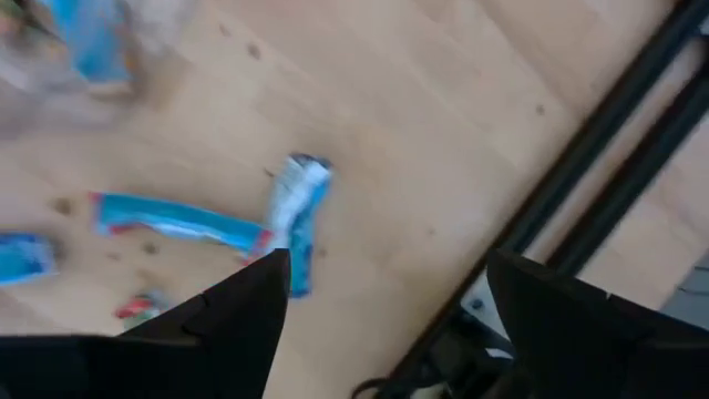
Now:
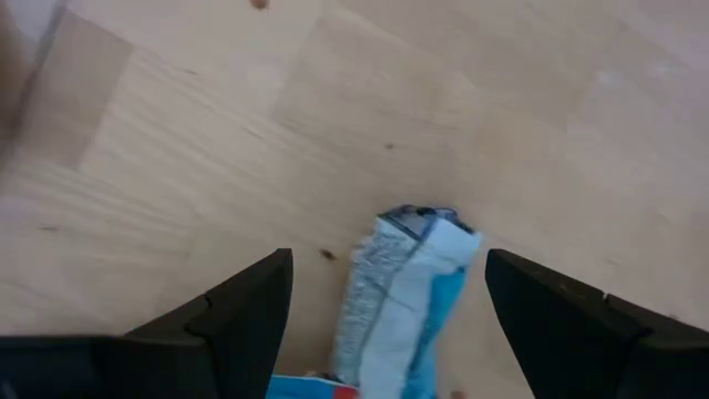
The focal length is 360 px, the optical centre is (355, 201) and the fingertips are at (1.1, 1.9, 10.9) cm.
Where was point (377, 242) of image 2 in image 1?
[288, 167]
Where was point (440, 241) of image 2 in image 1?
[314, 171]
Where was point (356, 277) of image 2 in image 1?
[277, 183]
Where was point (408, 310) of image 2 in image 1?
[298, 200]
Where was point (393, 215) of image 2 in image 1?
[296, 157]
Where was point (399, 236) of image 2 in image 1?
[298, 166]
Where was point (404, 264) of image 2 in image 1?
[300, 180]
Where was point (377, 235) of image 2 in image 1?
[289, 165]
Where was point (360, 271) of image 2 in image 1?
[280, 180]
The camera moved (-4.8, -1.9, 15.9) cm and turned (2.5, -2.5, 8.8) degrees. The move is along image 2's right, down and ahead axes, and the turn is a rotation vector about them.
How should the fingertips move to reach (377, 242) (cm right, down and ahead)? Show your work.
In image 1: (288, 167)
Lens distortion: small
Corrected for the turn = (288, 167) rotated by (-2.5, 2.5, -8.8) degrees = (301, 192)
Parallax in x = 301 − 377 = -76 px
Pixels from centre = 301 − 355 = -54 px
Depth = (focal length × move right − pixels from centre × move ahead) / parallax = (360 × (-4.8) − (-54) × 15.9) / (-76) = (-1728 − (-858.6)) / (-76) = -869.4 / (-76) = 11.4 cm
Right of the camera = (x − centre x) × depth / focal length = (377 − 355) × 11.4 / 360 = 0.7 cm
Down from the camera = (y − centre y) × depth / focal length = (242 − 201) × 11.4 / 360 = 1.3 cm
Offset = (right, down, depth) − fingertips = (0.7, 1.3, 11.4) − (1.1, 1.9, 10.9) = (-0.4, -0.6, 0.5) cm
Between the fingers? maybe
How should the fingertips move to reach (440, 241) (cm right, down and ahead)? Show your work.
In image 1: (314, 171)
Lens distortion: small
Corrected for the turn = (314, 171) rotated by (-2.5, 2.5, -8.8) degrees = (327, 192)
Parallax in x = 327 − 440 = -113 px
Pixels from centre = 327 − 355 = -28 px
Depth = (focal length × move right − pixels from centre × move ahead) / parallax = (360 × (-4.8) − (-28) × 15.9) / (-113) = (-1728 − (-445.2)) / (-113) = -1282.8 / (-113) = 11.4 cm
Right of the camera = (x − centre x) × depth / focal length = (440 − 355) × 11.4 / 360 = 2.7 cm
Down from the camera = (y − centre y) × depth / focal length = (241 − 201) × 11.4 / 360 = 1.3 cm
Offset = (right, down, depth) − fingertips = (2.7, 1.3, 11.4) − (1.1, 1.9, 10.9) = (1.6, -0.6, 0.5) cm
Between the fingers? maybe
